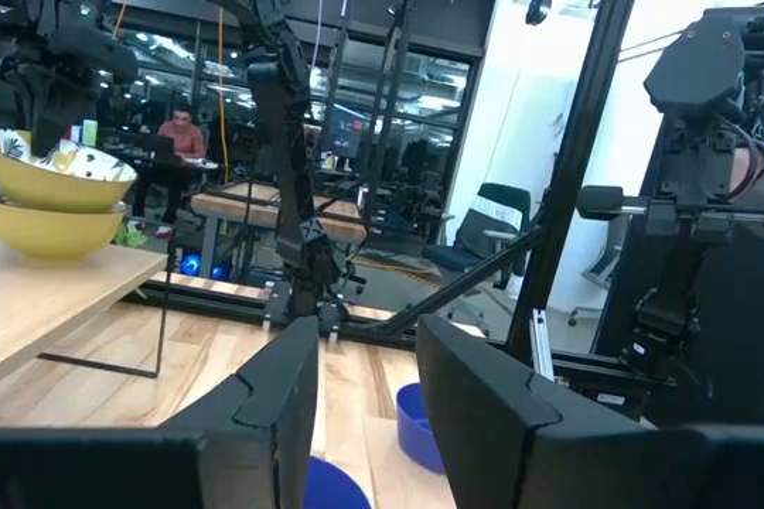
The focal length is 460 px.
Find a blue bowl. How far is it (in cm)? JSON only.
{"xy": [413, 426], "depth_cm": 47.6}
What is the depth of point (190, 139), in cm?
370.2
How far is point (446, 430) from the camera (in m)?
0.087
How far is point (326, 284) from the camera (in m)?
0.733
